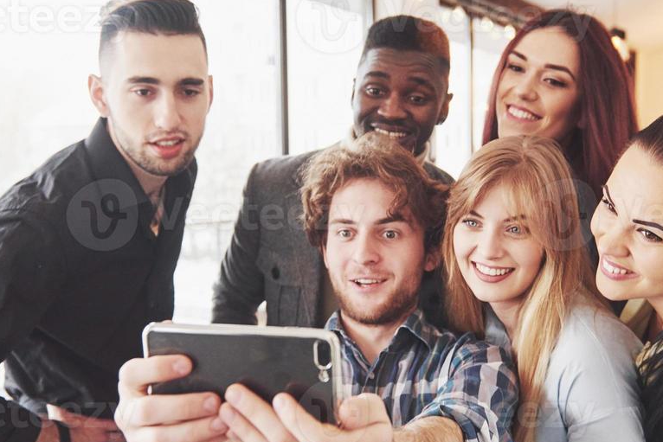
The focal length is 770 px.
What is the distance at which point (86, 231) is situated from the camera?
62.8 inches

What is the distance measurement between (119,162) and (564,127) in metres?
0.96

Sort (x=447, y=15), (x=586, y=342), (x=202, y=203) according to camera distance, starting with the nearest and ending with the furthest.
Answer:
(x=586, y=342) < (x=202, y=203) < (x=447, y=15)

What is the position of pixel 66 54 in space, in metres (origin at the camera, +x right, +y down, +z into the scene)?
(-1.01, -0.64, 3.06)

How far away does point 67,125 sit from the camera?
3.25 metres

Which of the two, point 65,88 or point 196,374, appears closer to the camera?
point 196,374

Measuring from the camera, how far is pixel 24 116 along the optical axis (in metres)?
3.19

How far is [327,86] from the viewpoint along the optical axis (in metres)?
5.19

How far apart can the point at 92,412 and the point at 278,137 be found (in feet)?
10.7

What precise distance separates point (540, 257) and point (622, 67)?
625 mm

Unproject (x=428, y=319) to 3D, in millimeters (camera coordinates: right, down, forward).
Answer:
(188, 190, 1458)

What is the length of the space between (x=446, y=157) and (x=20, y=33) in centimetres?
486

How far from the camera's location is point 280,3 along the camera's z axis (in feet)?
16.0

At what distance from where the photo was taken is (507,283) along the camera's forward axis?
4.16 feet

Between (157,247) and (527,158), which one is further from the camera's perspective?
(157,247)

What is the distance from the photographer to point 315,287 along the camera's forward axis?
6.26 feet

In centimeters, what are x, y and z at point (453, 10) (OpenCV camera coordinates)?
(108, -185, 673)

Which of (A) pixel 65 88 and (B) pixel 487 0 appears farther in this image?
(B) pixel 487 0

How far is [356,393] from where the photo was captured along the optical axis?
138 centimetres

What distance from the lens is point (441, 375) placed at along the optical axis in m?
1.32

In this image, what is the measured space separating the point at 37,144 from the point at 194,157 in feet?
5.77

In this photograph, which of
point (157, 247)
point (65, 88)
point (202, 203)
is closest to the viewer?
point (157, 247)

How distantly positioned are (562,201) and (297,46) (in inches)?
156
